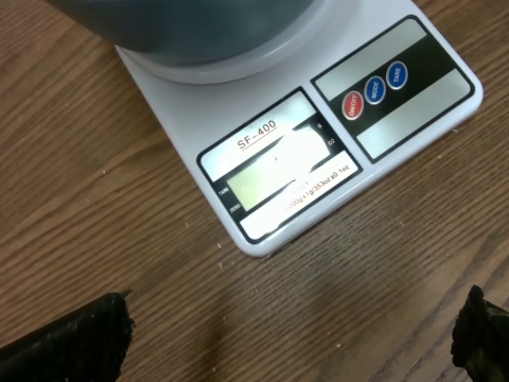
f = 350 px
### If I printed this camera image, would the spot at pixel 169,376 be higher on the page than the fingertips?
no

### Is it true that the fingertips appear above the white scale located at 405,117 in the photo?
no

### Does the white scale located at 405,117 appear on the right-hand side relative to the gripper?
yes

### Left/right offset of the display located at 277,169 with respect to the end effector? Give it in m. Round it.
left: 0.01 m

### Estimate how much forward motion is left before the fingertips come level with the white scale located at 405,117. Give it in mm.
106 mm

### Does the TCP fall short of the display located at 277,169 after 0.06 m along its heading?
yes

